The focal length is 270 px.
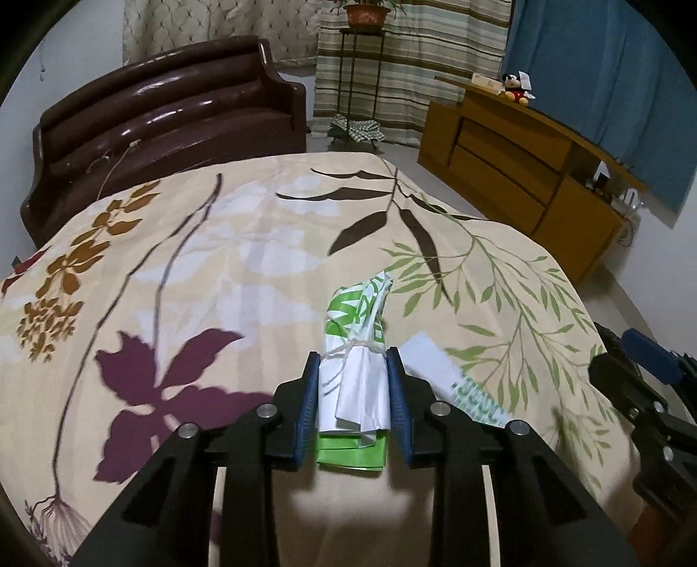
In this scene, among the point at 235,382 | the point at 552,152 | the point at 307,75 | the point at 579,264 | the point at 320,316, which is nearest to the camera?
the point at 235,382

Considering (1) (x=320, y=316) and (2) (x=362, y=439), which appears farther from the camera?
(1) (x=320, y=316)

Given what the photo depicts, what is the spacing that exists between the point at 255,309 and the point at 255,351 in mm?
27

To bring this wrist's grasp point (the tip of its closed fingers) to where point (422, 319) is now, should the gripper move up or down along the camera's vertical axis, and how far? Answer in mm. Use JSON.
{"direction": "up", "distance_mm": 19}

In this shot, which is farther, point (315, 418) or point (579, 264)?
point (579, 264)

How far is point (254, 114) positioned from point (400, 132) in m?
1.134

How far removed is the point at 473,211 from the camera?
54.05 inches

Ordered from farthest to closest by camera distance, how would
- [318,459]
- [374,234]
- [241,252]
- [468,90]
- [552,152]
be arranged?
[468,90], [552,152], [374,234], [241,252], [318,459]

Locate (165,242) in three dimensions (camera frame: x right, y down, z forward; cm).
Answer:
(-16.0, -4.3, 18.6)

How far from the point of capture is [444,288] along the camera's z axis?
0.174m

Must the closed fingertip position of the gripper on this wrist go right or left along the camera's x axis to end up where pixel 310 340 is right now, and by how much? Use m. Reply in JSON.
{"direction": "left", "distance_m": 0.022}

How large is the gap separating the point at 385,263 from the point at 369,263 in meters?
0.011

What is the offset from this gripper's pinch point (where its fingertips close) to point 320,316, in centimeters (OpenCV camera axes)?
(-1.8, -2.2, 2.1)

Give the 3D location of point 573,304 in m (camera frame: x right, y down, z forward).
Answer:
(0.193, 0.009, 0.174)

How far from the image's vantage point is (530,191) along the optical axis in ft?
3.301

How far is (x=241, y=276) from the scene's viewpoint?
16.4 cm

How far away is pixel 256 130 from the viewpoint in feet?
4.214

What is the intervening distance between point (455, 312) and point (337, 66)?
218.5cm

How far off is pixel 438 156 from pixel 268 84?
4.229ft

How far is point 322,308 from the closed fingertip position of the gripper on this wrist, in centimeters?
4.0

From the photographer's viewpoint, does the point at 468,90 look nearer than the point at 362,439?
No

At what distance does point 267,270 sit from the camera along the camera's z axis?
0.170 meters

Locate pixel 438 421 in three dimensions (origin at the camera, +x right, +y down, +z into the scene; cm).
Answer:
(2.6, 3.9, 7.1)

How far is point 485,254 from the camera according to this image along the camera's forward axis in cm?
20.3

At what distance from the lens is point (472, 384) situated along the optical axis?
12.3cm

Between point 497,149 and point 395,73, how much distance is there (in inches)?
41.49

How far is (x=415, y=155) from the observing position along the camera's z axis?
1.829 m
